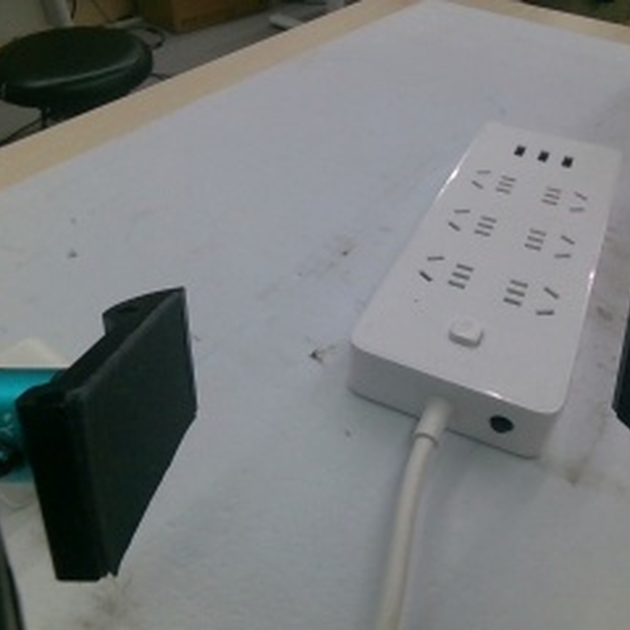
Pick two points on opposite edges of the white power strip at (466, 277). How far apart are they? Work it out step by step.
True span ≈ 8.6 cm
Edges: (398, 260), (589, 308)
Span in the image = √((589 - 398)² + (308 - 260)²) = 197 px
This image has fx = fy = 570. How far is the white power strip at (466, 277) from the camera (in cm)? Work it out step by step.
Distance from the camera = focal length × true span / span in the image = 570 × 8.6 / 197 = 24.9 cm
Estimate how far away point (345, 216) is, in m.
0.340
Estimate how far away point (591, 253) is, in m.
0.272
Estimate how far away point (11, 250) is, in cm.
31.4
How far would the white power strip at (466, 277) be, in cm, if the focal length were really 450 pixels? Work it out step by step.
Distance from the camera = focal length × true span / span in the image = 450 × 8.6 / 197 = 19.6 cm
